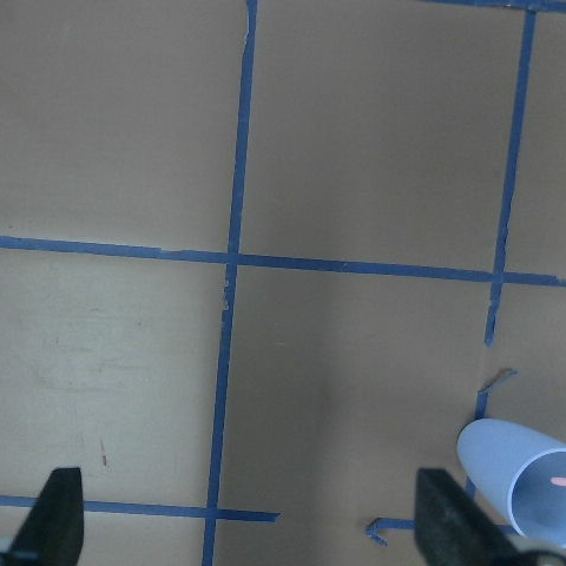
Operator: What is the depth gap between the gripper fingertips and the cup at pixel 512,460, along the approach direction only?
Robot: The cup at pixel 512,460: 9.9 in.
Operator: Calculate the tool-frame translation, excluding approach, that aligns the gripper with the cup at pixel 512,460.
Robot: You'd move 8.9 in right and 4.2 in down.
